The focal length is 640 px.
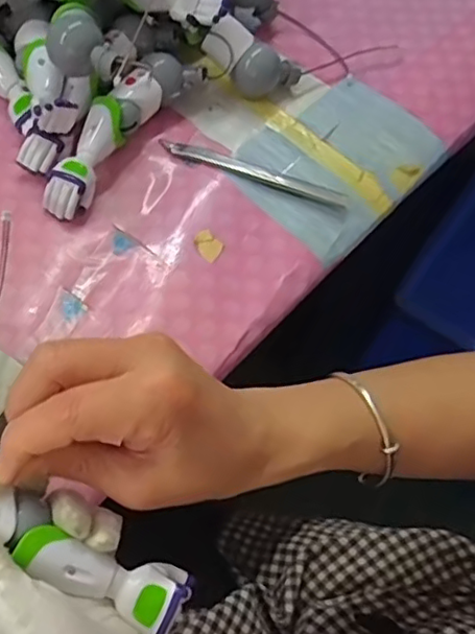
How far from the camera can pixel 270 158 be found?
0.47 metres

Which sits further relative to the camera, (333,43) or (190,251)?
(333,43)

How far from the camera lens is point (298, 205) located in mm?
447

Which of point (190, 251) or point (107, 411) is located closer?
point (107, 411)

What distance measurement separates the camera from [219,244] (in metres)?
0.42

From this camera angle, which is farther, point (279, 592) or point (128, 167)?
point (279, 592)

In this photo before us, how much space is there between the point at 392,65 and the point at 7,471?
436 millimetres

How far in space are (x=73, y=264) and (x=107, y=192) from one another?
6.3cm

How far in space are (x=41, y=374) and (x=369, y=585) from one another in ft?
1.14

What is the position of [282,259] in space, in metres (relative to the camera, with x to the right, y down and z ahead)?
(0.027, -0.037, 0.430)

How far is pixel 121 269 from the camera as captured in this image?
0.40 meters

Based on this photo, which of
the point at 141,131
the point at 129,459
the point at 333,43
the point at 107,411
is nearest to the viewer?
the point at 107,411

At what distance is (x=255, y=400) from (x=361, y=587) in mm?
253

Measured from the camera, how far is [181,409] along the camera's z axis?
0.794 ft

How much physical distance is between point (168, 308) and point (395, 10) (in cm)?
33.9

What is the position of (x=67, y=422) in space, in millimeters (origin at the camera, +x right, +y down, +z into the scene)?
(-65, 40, 233)

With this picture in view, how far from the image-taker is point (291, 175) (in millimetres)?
458

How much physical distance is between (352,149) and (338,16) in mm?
135

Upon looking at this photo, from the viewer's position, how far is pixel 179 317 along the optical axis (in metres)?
0.39

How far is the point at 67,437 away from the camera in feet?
0.77

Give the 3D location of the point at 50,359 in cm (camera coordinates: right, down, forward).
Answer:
(-7.3, 1.7, 24.0)

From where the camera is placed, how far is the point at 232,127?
1.542 ft

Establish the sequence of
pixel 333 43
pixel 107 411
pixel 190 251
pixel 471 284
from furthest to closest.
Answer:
pixel 471 284 → pixel 333 43 → pixel 190 251 → pixel 107 411
